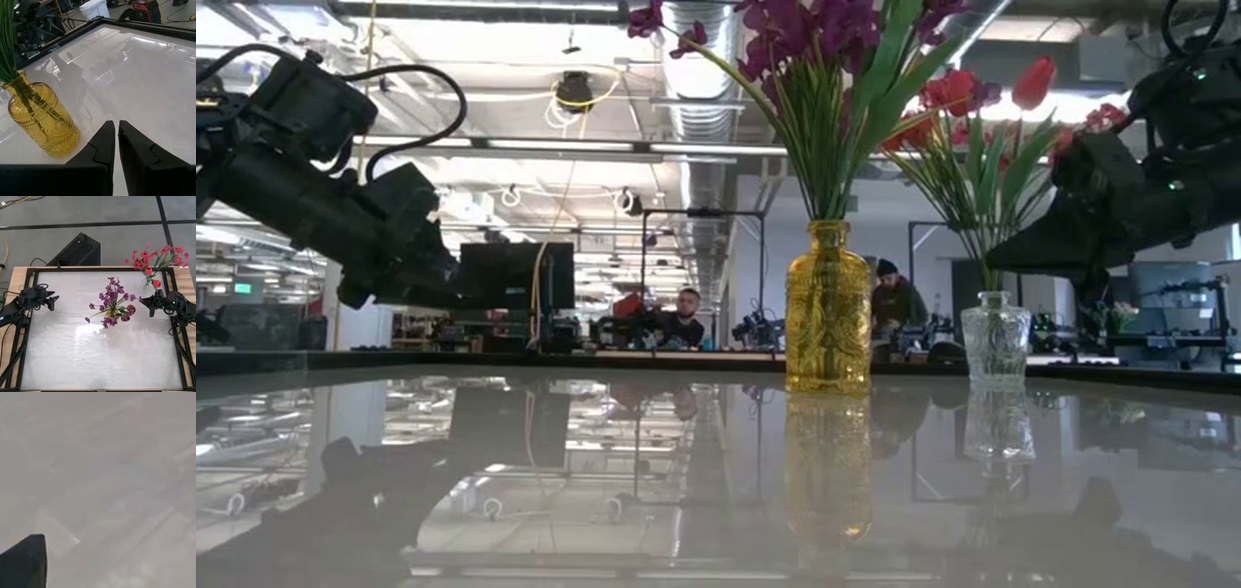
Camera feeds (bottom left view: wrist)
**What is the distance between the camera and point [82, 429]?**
~25.9 cm

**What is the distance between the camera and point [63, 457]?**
~23.9 cm

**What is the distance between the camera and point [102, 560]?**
~19.8 cm

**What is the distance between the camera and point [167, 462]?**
~25.8 cm

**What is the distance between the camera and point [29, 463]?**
~22.9 cm

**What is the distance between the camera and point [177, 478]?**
~25.1 cm

